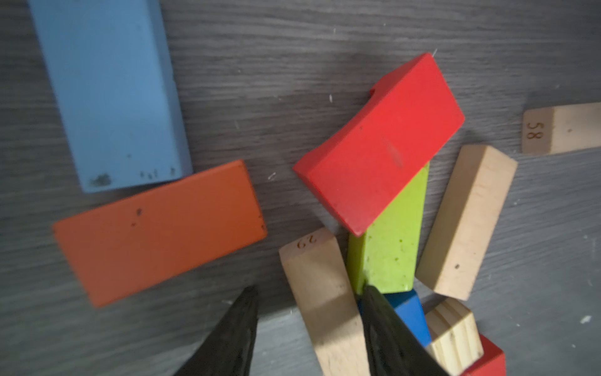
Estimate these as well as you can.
<question>Distance, please: fingertips to the red block @ (364, 165). Answer in cm. Answer in JSON.</question>
<answer>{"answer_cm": 6.3}</answer>
<question>is the light blue plank @ (103, 39) more right than the gripper fingers
Answer in JSON.</question>
<answer>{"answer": false}</answer>
<question>Determine whether the orange plank @ (138, 240) is positioned to the right of the gripper in the frame. Answer in JSON.</question>
<answer>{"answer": false}</answer>
